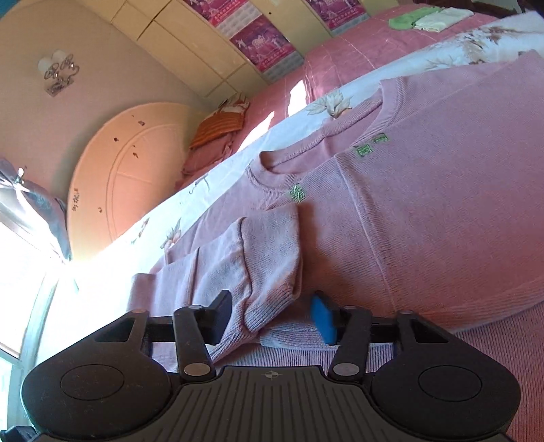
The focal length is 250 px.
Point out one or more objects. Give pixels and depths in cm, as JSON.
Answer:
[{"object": "sweater", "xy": [442, 203], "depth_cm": 13.1}, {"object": "sleeve cuff", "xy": [272, 272], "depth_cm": 18.1}, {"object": "striped pillow", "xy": [217, 125], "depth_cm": 149.9}, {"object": "rounded headboard", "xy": [135, 169], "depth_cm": 124.6}]

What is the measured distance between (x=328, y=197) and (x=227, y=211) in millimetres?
142

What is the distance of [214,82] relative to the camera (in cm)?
200.0

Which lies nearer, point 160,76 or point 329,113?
point 329,113

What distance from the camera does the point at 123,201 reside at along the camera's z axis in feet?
3.68

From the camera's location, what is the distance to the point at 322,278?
0.17 metres

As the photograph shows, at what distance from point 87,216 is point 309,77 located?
130.8cm

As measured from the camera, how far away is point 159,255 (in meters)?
0.39

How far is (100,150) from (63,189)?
0.983ft

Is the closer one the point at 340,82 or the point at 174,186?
the point at 340,82

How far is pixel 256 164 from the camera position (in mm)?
294

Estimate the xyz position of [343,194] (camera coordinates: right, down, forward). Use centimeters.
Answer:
(5.5, -3.2, 19.0)

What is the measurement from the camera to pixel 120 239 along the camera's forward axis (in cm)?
59.4

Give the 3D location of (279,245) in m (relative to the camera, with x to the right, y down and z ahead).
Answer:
(0.005, 0.008, 0.196)

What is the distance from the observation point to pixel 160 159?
1424 millimetres

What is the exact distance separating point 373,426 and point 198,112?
2.27m

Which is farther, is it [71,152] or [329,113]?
[71,152]

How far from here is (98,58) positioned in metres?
1.21
